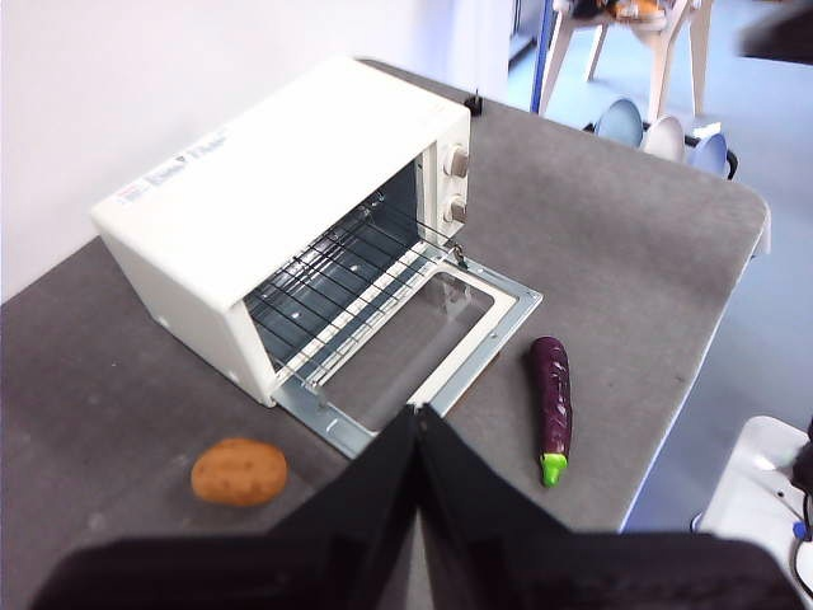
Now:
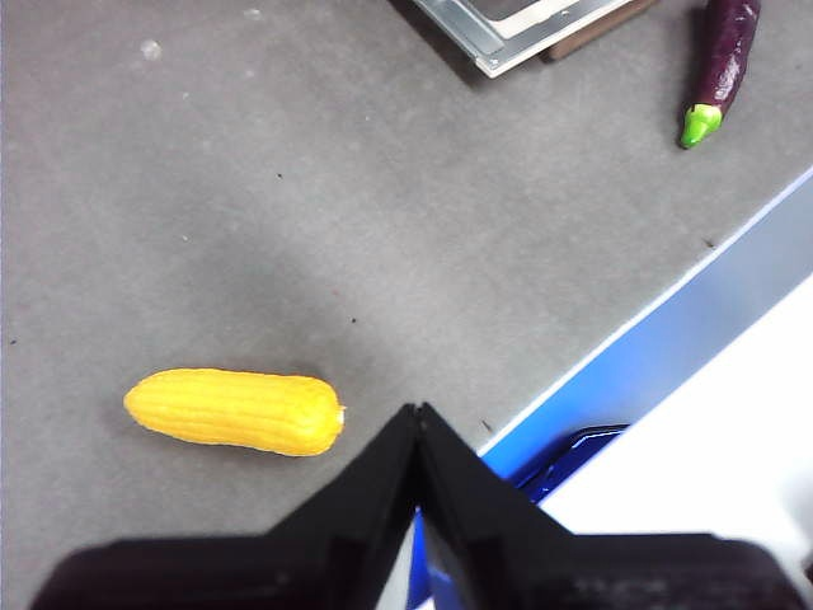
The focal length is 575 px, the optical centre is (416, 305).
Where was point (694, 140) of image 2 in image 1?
[552, 480]
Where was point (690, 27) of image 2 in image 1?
[523, 372]
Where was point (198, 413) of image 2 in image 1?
out of view
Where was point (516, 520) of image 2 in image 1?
on the gripper
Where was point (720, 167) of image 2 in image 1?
[579, 494]
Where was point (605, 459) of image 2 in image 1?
out of view
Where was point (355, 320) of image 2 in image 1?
out of view
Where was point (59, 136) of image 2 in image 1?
out of view
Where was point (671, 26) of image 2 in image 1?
[509, 375]
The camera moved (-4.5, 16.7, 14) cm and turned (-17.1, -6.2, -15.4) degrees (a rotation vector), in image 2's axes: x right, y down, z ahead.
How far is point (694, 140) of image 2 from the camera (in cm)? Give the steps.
Match in image 1: (552, 480)
Lens distortion: small
Without the rotation = (552, 480) rotated by (17.1, 6.2, 15.4) degrees = (582, 344)
Parallax in y = 344 - 140 = 204 px
Pixels from centre = 344 - 305 = 39 px
Depth = (focal length * move down - pixels from centre * move ahead) / parallax = (575 * 16.7 - 39 * 14) / 204 = (9602.5 - 546) / 204 = 9056.5 / 204 = 44.4 cm
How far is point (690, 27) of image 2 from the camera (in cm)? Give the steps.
Match in image 1: (523, 372)
Lens distortion: small
Without the rotation = (523, 372) rotated by (17.1, 6.2, 15.4) degrees = (590, 236)
Parallax in y = 236 - 27 = 209 px
Pixels from centre = 236 - 305 = -69 px
Depth = (focal length * move down - pixels from centre * move ahead) / parallax = (575 * 16.7 - (-69) * 14) / 209 = (9602.5 - (-966)) / 209 = 10568.5 / 209 = 50.6 cm
